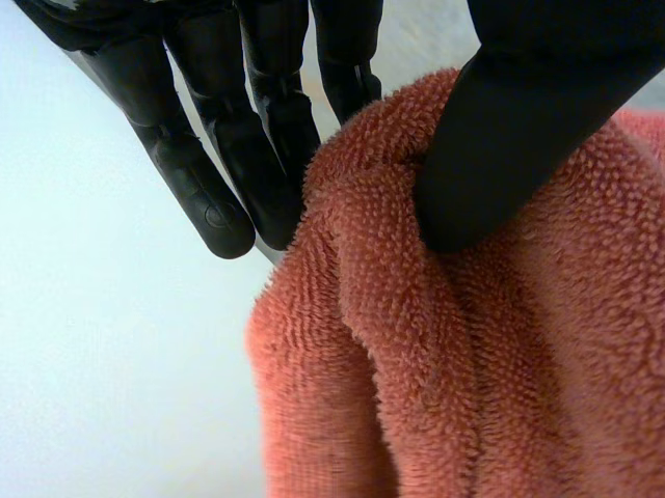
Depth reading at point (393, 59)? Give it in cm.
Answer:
about 52 centimetres
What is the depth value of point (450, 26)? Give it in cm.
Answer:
about 49 centimetres
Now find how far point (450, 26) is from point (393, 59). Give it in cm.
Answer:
about 8 centimetres
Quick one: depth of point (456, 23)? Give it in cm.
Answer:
about 49 centimetres
